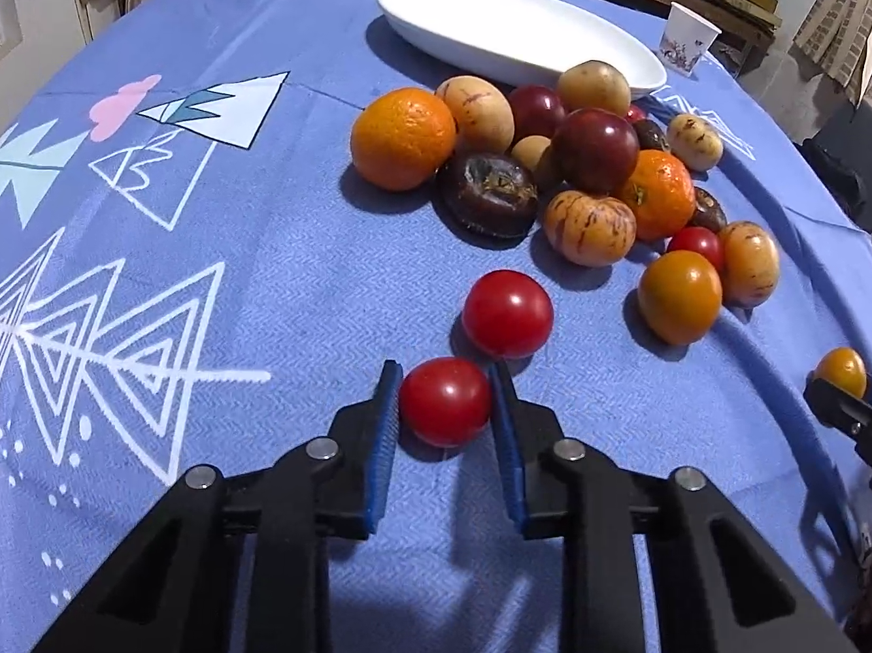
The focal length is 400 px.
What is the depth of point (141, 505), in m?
0.085
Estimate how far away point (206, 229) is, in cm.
15.2
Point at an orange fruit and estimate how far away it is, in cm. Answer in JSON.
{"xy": [404, 135], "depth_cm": 15.2}
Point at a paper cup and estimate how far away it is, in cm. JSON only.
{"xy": [687, 38], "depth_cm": 35.4}
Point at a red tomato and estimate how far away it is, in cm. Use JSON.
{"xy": [509, 315], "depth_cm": 12.4}
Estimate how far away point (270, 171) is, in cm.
17.8
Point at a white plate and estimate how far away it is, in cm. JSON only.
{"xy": [509, 35], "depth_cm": 31.9}
